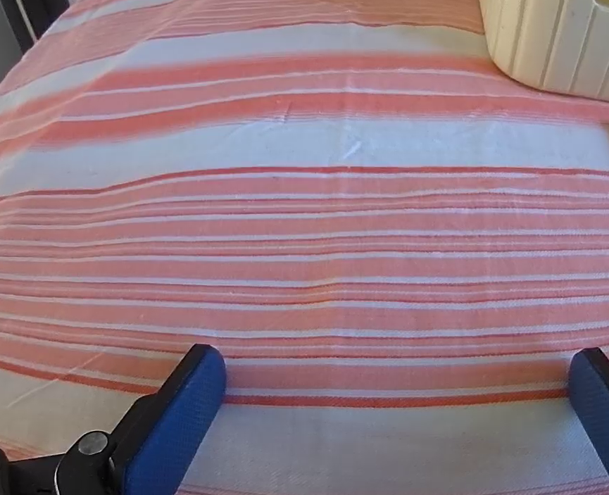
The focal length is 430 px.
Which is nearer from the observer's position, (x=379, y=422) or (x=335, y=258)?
(x=379, y=422)

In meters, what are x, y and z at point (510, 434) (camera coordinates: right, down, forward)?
(0.050, 0.048, 0.094)

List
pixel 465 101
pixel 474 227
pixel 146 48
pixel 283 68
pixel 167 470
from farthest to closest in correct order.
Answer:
pixel 146 48
pixel 283 68
pixel 465 101
pixel 474 227
pixel 167 470

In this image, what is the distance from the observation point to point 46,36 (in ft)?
1.020

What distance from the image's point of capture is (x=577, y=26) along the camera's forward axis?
13.3 centimetres

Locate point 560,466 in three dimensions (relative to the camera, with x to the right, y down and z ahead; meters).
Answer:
(0.061, 0.057, 0.086)

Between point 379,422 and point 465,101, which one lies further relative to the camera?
point 465,101

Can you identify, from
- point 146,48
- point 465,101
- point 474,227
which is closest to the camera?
point 474,227

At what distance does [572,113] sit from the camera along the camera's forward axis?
0.153m

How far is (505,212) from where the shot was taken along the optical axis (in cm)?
13.1

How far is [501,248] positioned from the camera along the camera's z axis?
0.124 meters

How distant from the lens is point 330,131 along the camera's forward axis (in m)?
0.163

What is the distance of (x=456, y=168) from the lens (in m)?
0.144

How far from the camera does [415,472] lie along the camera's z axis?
0.094m

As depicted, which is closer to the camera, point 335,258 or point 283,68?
point 335,258

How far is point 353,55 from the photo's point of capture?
191 mm

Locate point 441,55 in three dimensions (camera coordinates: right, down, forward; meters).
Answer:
(0.062, -0.091, 0.184)

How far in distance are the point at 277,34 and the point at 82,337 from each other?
17.3 cm

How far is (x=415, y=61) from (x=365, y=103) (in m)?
0.040

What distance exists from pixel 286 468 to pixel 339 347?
36 mm

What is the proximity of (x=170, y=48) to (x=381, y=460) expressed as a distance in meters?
0.229

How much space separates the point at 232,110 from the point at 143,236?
0.221 feet

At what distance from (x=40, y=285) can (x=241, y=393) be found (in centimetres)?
9.5
